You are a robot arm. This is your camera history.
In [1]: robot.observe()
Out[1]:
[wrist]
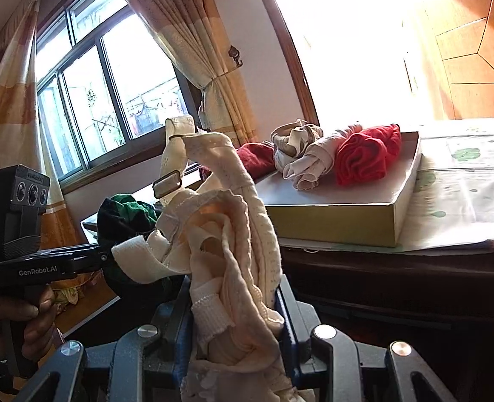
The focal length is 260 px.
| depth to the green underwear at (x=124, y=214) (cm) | 20.7 |
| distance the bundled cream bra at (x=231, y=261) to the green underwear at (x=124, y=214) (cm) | 15.2 |
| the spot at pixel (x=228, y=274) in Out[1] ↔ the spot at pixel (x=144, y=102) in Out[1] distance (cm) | 180.0 |
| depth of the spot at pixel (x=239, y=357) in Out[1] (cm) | 7.8 |
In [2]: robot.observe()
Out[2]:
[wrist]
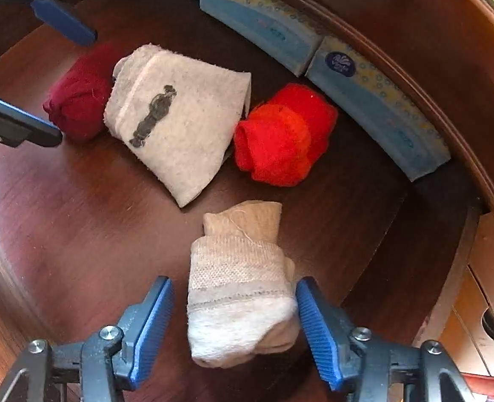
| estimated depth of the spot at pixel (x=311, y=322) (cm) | 9.1 |
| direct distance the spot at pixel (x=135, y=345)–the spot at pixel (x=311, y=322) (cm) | 6.4 |
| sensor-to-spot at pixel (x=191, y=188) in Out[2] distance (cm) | 13.8 |
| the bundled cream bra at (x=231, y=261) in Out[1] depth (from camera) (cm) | 9.1 |
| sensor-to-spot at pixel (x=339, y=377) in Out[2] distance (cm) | 5.5 |
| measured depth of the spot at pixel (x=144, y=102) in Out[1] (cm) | 160.2 |
